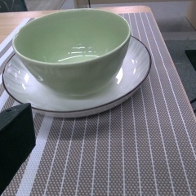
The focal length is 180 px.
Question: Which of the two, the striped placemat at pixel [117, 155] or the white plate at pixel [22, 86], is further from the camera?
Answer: white plate

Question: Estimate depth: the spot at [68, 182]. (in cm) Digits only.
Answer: 15.1

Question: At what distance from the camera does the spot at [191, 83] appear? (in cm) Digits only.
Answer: 118.6

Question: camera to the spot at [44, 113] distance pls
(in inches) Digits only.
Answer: 6.8

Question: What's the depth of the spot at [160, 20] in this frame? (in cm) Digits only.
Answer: 194.6

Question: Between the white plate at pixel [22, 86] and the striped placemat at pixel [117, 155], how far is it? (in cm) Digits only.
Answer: 14.4

